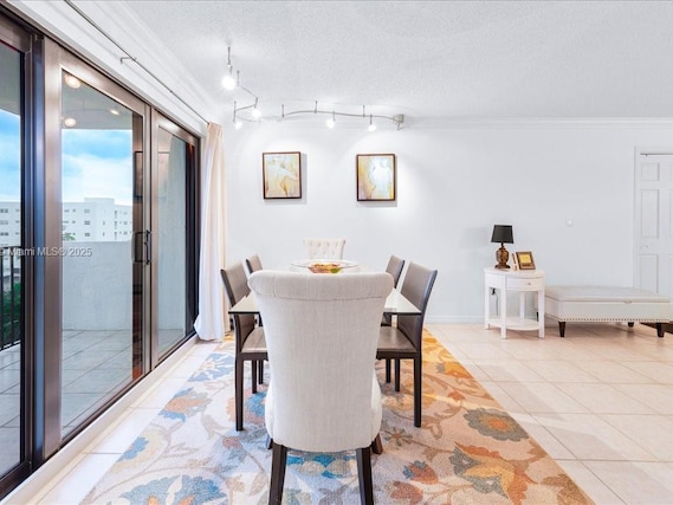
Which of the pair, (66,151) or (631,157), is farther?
(631,157)

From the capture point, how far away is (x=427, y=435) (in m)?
2.06

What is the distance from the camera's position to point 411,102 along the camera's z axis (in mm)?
3835

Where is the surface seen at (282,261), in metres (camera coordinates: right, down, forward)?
(-0.70, 0.12, 4.47)

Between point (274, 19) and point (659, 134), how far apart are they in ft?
16.2

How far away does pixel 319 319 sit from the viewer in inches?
48.5

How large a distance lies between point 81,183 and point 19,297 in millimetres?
749

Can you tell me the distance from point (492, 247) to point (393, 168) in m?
1.61

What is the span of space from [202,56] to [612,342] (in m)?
4.82

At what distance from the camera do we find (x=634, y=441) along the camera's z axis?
2.08 metres

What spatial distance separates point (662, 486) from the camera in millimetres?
1729

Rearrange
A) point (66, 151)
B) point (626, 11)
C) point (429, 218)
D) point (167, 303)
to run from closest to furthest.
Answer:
point (66, 151) → point (626, 11) → point (167, 303) → point (429, 218)

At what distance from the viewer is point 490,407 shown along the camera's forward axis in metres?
2.43

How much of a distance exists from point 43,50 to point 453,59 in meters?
2.70

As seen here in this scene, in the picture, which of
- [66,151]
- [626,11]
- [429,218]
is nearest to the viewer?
[66,151]

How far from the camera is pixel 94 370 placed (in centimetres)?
219

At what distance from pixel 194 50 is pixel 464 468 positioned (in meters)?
3.22

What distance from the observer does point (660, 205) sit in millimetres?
4646

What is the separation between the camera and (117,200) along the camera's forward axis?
2375 millimetres

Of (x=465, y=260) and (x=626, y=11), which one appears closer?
(x=626, y=11)

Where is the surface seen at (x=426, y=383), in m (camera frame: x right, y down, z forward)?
(0.69, 1.02, 2.79)

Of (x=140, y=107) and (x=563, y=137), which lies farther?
(x=563, y=137)

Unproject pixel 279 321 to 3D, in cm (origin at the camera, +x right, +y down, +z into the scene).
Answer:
(-21, 25, 126)
